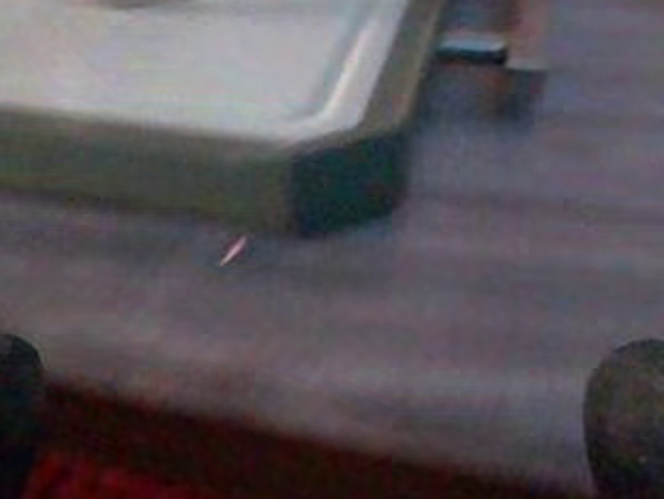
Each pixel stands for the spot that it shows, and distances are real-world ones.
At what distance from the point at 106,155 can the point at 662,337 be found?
131 mm

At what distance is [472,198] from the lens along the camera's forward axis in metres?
0.229

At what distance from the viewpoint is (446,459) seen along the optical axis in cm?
17.1

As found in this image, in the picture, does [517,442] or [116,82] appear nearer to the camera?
[517,442]

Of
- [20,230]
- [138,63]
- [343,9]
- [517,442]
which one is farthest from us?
[343,9]

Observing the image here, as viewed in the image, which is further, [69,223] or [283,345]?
[69,223]

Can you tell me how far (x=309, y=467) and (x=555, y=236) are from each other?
84 millimetres

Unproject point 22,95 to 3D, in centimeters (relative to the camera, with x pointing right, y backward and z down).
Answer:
(-7.8, -21.9, -3.9)

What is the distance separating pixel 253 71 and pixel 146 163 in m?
0.048

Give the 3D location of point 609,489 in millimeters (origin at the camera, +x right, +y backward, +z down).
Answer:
(30, -96, 26)

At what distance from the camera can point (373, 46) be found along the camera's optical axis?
0.257 metres

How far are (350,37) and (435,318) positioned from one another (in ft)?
0.352

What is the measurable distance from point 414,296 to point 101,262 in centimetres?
7.2

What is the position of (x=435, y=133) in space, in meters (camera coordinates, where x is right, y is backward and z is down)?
(0.029, -0.257, -0.033)

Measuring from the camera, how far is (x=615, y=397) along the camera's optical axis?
9.8 centimetres

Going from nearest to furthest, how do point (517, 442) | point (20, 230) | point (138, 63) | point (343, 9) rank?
point (517, 442) → point (20, 230) → point (138, 63) → point (343, 9)

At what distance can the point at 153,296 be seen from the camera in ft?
0.625

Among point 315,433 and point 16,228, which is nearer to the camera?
point 315,433

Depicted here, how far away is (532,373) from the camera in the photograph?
0.176 meters

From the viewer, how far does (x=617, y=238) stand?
0.708 ft

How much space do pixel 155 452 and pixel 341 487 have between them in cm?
4.1

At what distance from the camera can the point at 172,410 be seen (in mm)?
178

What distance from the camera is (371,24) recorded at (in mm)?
272
